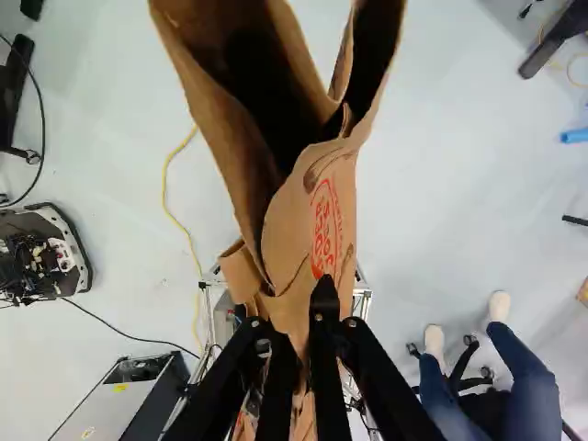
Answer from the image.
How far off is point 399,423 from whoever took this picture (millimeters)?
81
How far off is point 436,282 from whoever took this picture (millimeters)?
1289
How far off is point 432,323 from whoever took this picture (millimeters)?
1377
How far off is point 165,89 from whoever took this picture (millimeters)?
1008
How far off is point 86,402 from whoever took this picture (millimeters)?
1201
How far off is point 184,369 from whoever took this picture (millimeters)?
1501
